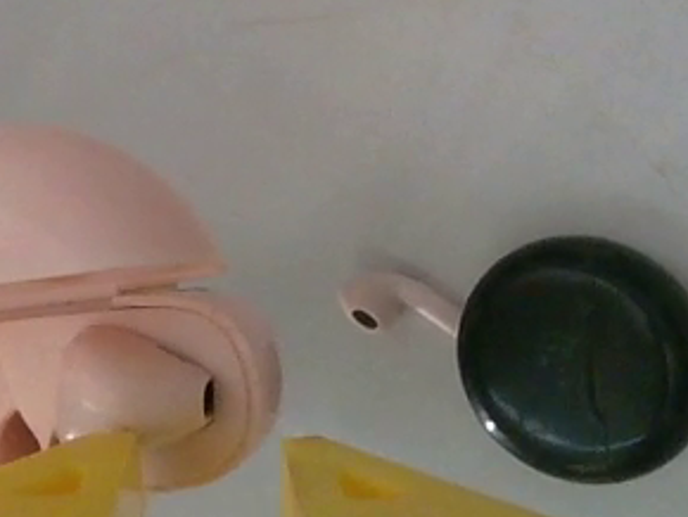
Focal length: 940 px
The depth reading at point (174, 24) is 265 mm.
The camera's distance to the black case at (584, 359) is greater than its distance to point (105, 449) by 107 mm.
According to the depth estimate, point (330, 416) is 244 mm from the camera.
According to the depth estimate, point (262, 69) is 251 mm from the camera.
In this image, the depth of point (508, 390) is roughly 201 mm.
